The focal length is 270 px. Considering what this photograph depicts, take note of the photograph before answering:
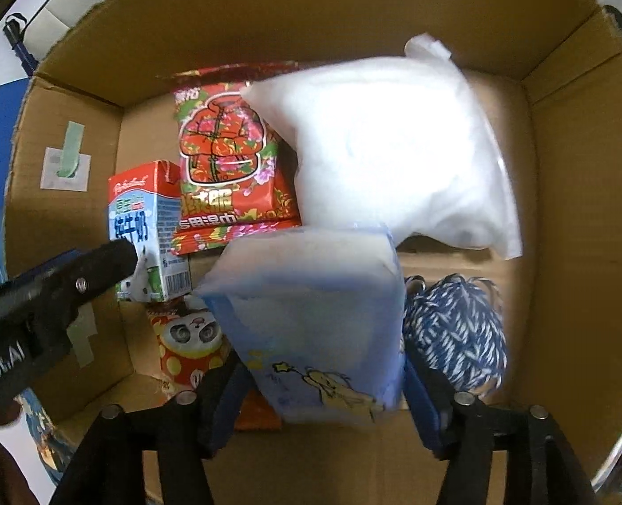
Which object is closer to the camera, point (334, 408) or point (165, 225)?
point (334, 408)

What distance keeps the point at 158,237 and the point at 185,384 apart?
0.082 m

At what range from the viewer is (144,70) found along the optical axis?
128mm

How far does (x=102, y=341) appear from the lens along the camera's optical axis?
16.5cm

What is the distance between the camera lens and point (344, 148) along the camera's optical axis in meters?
0.093

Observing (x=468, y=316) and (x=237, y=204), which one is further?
(x=237, y=204)

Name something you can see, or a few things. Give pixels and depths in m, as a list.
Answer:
- carton (148,234): 0.137 m
- pale blue tissue pack (316,317): 0.075 m
- blue-white yarn ball (458,335): 0.099 m

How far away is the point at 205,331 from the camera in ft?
0.446

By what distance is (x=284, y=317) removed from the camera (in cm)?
7.7

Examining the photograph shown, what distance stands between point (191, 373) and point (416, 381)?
11.3 centimetres

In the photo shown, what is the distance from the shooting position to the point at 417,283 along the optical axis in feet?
0.439

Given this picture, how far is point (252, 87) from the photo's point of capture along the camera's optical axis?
0.378 ft

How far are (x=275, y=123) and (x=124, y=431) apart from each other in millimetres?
130

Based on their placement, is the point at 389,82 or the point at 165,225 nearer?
the point at 389,82

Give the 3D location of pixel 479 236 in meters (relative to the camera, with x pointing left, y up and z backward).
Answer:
(-0.073, 0.008, -0.102)

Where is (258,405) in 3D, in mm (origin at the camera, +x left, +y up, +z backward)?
(31, -88, -139)

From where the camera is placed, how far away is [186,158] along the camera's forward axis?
0.122 m

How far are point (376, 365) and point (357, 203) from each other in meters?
0.056
